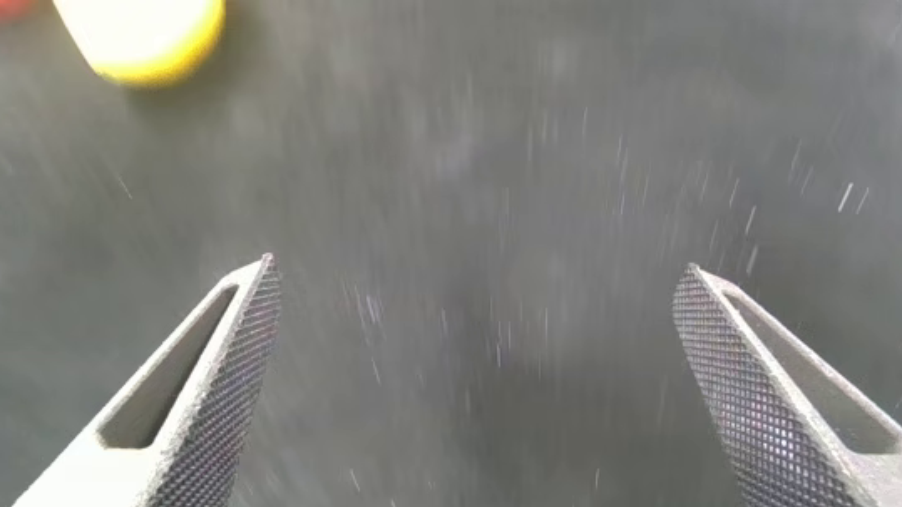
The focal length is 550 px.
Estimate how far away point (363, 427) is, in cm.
19.9
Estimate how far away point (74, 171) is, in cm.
24.1
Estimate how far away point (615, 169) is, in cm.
24.0
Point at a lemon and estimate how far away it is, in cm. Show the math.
Position in the image: (139, 34)
Edges: (76, 43), (216, 43)
Span in pixels = 216 - 76 = 140 px
Real span ≈ 5.9 cm
Distance from the camera = focal length * real span / span in pixels = 550 * 5.9 / 140 = 23.2 cm
